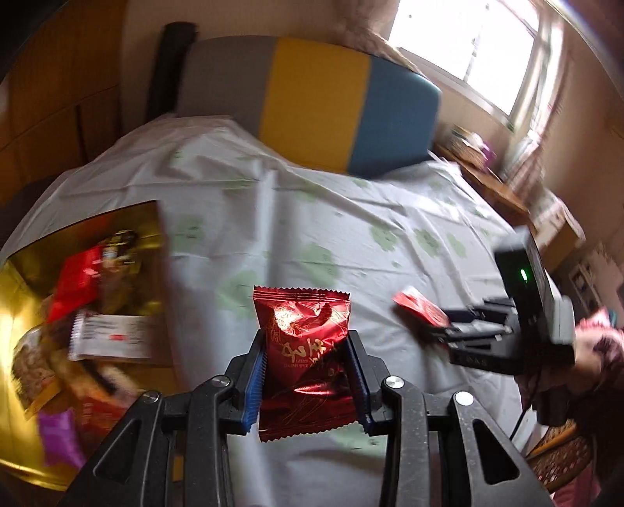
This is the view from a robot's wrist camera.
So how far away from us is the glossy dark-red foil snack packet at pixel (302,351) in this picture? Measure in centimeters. Approximately 10.0 centimeters.
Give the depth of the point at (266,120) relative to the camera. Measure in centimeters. The depth is 78.5 centimeters.
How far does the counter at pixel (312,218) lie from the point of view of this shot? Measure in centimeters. 33.6 centimeters.
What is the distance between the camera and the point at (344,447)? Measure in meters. The depth is 0.151 meters.
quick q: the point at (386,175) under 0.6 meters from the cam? No.
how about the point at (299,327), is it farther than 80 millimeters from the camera Yes.
